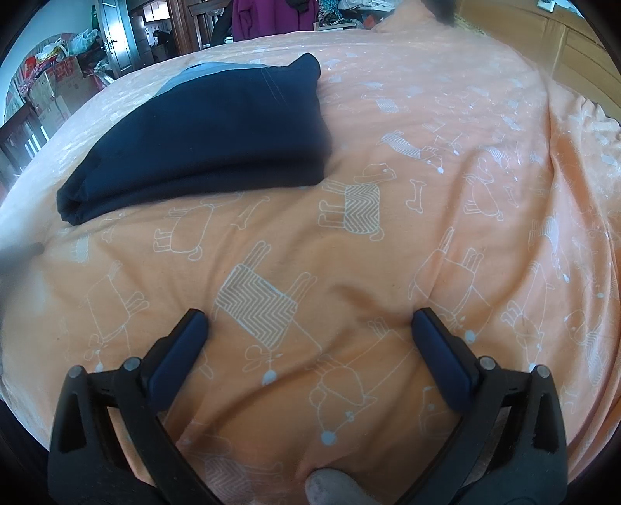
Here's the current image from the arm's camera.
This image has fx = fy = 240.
Query: The spot at (143, 128) vs the spot at (417, 360): how much deeper into the scene is the first?
Result: 3.3 in
Query: What's the distance from my viewpoint to the spot at (357, 124)?
Result: 7.2 in
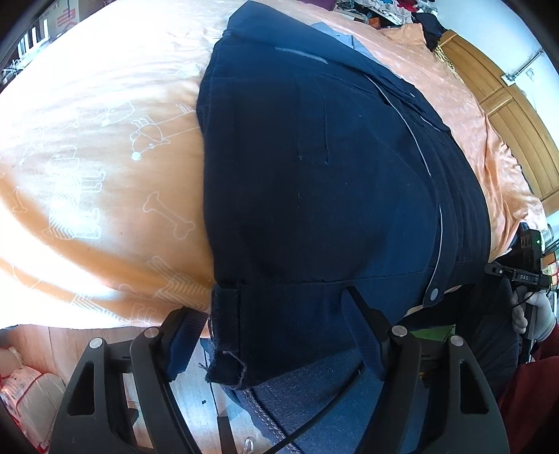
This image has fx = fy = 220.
Query: What's the distance from my viewpoint to the spot at (236, 354)?
Result: 3.3 in
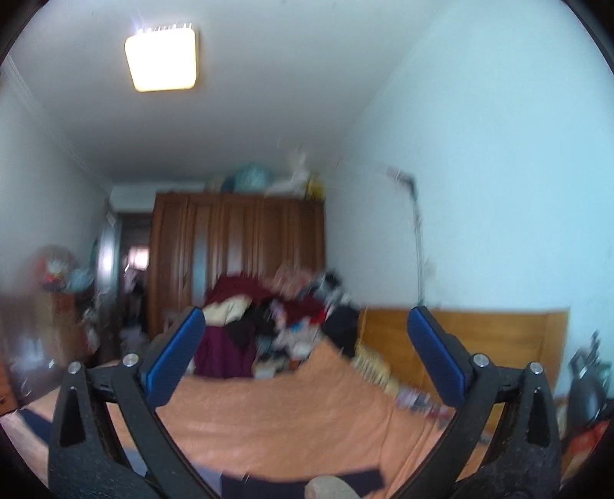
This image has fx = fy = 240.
Query: What's the distance from my viewpoint to the spot at (466, 204)?
Result: 33.7 in
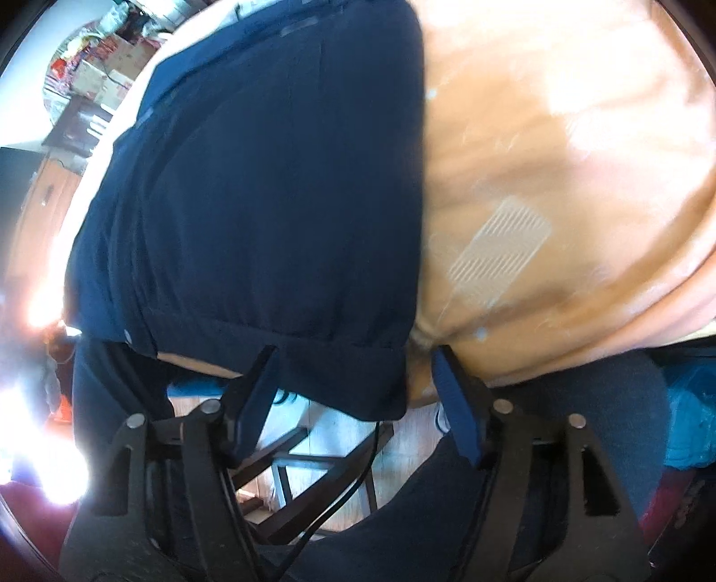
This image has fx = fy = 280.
Query: What's the distance from my viewpoint to the spot at (304, 327)?
Result: 5.4 in
